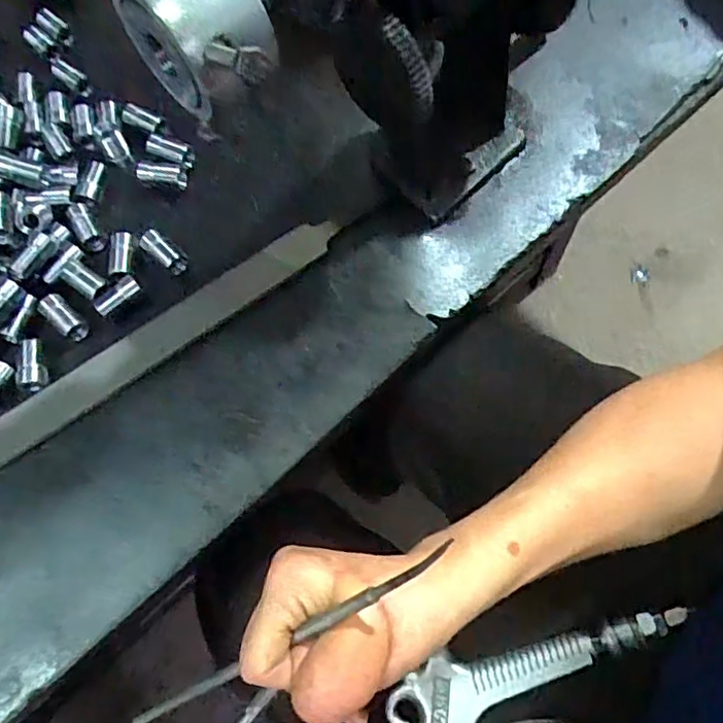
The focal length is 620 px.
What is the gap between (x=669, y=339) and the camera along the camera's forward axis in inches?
39.61

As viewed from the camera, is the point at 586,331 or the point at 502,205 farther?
the point at 586,331

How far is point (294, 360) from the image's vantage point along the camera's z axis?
0.333 meters

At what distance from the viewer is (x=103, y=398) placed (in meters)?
0.323

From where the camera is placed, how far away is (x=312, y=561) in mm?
274

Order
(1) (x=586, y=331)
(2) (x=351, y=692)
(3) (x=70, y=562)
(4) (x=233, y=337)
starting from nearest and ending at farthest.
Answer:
(2) (x=351, y=692), (3) (x=70, y=562), (4) (x=233, y=337), (1) (x=586, y=331)

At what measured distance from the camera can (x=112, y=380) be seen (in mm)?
324

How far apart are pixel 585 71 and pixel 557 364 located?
0.190m

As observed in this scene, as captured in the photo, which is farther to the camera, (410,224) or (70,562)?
(410,224)

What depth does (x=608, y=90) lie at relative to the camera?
1.285 ft

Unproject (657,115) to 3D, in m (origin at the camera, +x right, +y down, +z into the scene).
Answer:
(0.187, -0.155, 0.392)

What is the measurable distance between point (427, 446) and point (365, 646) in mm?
146

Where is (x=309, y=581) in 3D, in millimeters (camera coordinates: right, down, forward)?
(-22, 94, 265)

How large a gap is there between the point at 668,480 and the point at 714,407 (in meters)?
0.048

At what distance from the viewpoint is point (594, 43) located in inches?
15.99

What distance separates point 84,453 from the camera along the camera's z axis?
1.047ft

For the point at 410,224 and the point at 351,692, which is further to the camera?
the point at 410,224

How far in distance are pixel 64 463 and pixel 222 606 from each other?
0.208 metres

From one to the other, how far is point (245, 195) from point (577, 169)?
0.658 ft

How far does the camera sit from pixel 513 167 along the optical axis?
373mm

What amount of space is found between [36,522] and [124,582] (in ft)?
0.179

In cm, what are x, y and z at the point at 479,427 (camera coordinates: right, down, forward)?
(6.9, 3.9, 36.2)

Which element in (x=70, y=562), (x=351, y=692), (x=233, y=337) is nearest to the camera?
(x=351, y=692)
